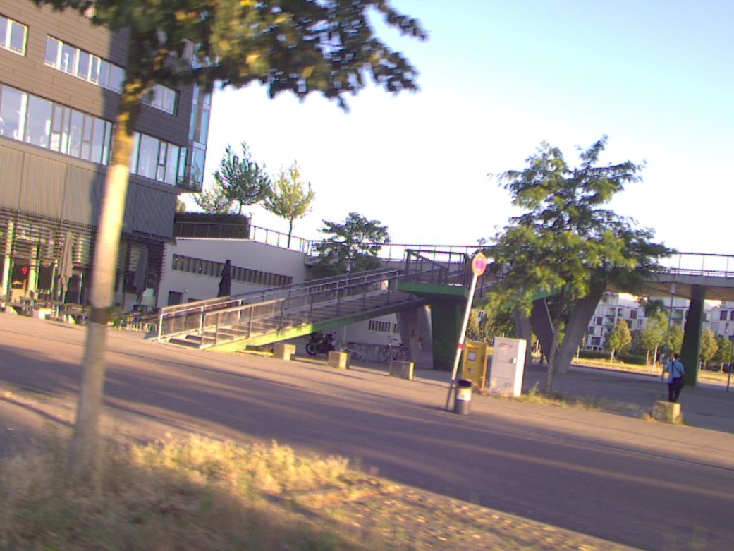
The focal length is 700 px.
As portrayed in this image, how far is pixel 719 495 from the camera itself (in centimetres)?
829

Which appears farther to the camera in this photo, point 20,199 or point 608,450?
point 20,199

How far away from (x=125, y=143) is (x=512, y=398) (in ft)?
46.3

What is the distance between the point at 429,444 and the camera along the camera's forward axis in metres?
10.1

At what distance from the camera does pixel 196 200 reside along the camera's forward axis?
69448mm

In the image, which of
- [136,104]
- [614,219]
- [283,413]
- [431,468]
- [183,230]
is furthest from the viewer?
[183,230]

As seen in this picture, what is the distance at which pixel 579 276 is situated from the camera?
18.1 metres

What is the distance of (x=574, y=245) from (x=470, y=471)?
408 inches

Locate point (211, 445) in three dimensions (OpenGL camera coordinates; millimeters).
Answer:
(-1825, -1951, -8344)

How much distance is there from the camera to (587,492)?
309 inches

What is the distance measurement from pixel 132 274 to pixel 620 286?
3217cm

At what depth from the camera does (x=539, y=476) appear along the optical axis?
861 centimetres

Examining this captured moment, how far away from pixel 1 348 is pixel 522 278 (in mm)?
15010

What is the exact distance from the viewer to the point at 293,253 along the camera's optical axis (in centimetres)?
5392

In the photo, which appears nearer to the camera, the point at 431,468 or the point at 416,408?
the point at 431,468

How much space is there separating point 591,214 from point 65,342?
16.1 meters

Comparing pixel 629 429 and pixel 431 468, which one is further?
pixel 629 429

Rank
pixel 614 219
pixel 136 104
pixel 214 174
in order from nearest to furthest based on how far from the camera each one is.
pixel 136 104 → pixel 614 219 → pixel 214 174

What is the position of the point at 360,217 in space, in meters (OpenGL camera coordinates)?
(-0.31, 3.46, -44.68)

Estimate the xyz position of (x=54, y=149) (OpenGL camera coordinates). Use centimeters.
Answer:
(-1689, 650, -4081)

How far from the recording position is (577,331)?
4159 cm

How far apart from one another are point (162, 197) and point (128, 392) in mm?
33895

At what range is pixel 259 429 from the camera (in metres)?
10.1
